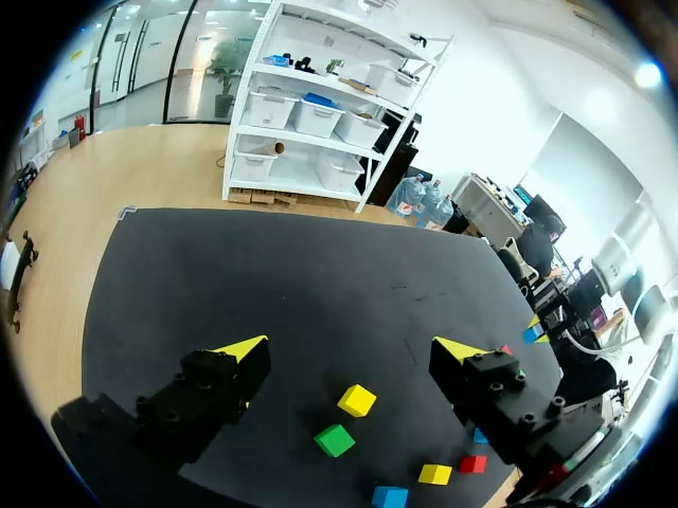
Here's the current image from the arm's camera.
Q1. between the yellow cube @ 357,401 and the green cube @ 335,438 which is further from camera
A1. The yellow cube.

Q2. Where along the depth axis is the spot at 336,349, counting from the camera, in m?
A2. 0.285 meters.

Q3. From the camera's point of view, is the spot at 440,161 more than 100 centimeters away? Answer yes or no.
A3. Yes.

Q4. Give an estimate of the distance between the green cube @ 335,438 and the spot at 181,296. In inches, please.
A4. 10.1 inches.

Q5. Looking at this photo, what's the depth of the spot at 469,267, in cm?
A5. 60.9 centimeters.

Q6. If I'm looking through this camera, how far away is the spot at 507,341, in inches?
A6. 17.7 inches.

